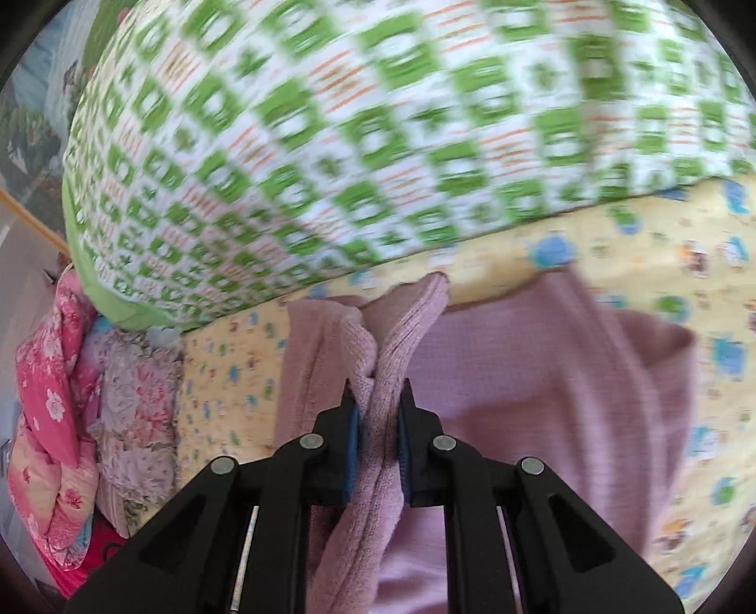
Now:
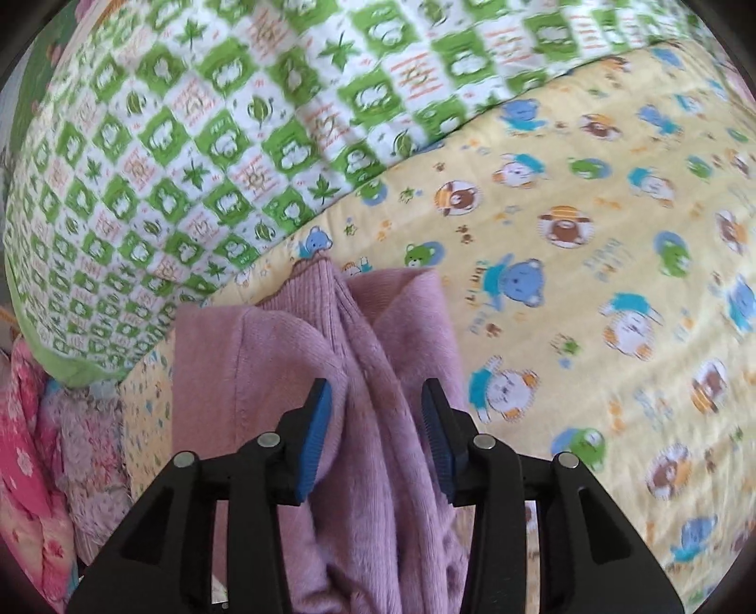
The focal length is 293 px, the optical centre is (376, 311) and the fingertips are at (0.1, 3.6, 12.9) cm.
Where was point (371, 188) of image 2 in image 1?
[618, 214]
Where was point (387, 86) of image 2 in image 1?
[661, 123]
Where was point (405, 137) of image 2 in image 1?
[660, 177]
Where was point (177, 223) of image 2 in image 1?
[374, 170]
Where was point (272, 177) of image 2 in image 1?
[528, 160]
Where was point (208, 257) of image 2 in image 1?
[391, 223]
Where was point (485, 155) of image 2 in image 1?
[713, 225]
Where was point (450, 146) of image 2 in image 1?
[688, 203]
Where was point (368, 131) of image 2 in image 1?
[636, 156]
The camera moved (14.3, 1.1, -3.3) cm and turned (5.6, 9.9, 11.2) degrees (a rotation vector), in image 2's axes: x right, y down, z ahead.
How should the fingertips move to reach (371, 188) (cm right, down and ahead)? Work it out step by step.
Same point in image 1: (618, 214)
Lens distortion: too large to triangulate
Depth: about 22.2 cm
Right of the camera: about -0.4 cm
Down from the camera: about -9.9 cm
Offset = (right, down, depth) - fingertips = (-0.4, -9.9, 22.2) - (0.1, 3.6, 12.9) = (-0.5, -13.5, 9.3) cm
Between the fingers? no
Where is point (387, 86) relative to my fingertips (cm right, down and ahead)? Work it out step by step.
Same point in image 1: (661, 123)
Lens distortion: too large to triangulate
Depth: about 16.5 cm
Right of the camera: about 0.8 cm
Down from the camera: about -16.2 cm
Offset = (right, down, depth) - fingertips = (0.8, -16.2, 16.5) - (0.1, 3.6, 12.9) = (0.7, -19.8, 3.6) cm
Between the fingers? no
